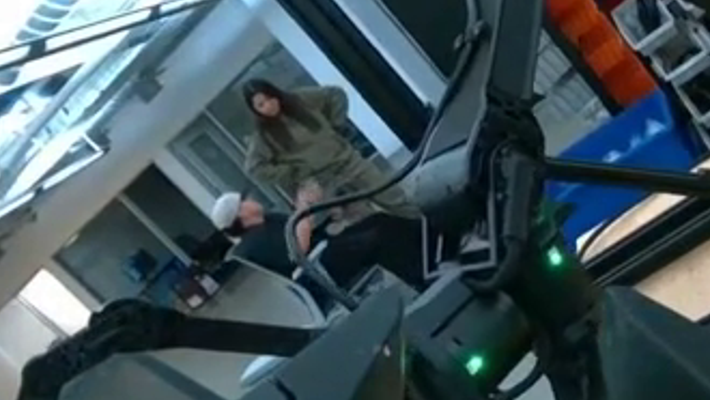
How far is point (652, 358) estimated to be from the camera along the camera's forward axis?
8.1 centimetres

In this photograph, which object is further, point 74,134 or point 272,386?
point 74,134

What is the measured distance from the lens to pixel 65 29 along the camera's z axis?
15.159 ft

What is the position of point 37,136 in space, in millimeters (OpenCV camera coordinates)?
(-2237, -452, 5210)

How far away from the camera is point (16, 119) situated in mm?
5182

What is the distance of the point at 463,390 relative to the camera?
36.7 centimetres

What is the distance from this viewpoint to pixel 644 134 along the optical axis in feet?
7.811

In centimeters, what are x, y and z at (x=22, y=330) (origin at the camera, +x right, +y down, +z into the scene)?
(-235.6, 93.3, 524.8)

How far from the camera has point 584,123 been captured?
296.8 centimetres

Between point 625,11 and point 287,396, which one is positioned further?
point 625,11

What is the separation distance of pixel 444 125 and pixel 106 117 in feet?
17.213

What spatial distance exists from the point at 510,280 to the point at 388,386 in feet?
1.036

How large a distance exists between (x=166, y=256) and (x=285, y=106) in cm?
162.3

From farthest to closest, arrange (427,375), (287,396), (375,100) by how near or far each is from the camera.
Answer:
(375,100), (427,375), (287,396)

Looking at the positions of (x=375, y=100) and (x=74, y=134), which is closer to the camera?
(x=375, y=100)

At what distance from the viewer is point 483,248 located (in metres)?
0.393

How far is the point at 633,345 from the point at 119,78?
5574 mm

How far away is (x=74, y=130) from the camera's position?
528.8 centimetres

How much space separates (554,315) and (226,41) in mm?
5159

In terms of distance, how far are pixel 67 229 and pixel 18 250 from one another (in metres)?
0.356

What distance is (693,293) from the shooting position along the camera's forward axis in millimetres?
648

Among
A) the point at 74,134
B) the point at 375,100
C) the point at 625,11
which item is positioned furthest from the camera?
the point at 74,134

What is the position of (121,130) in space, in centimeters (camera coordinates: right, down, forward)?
(-169.4, -51.4, 532.2)
